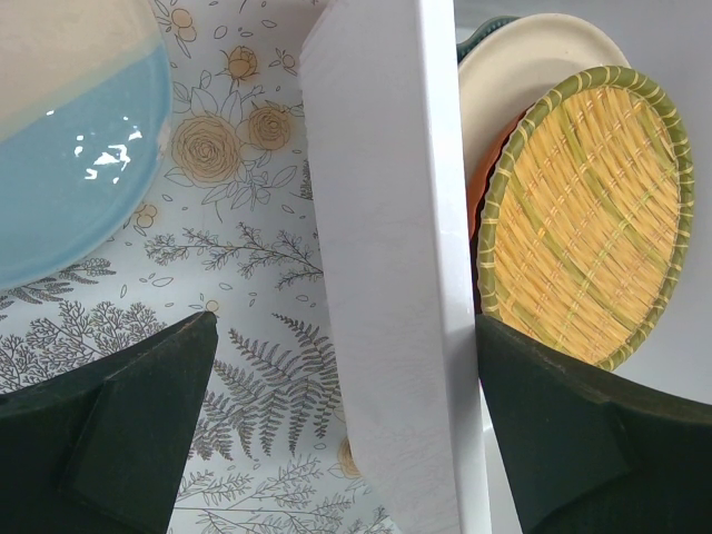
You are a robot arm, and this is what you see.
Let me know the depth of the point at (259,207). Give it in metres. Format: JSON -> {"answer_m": 0.27}
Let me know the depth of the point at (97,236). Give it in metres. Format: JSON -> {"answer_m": 0.23}
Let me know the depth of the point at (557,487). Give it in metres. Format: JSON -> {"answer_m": 0.09}
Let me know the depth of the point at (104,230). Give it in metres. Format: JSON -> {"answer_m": 0.23}
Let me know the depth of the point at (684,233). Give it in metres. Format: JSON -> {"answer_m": 0.28}
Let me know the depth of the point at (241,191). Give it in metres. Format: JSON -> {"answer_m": 0.27}
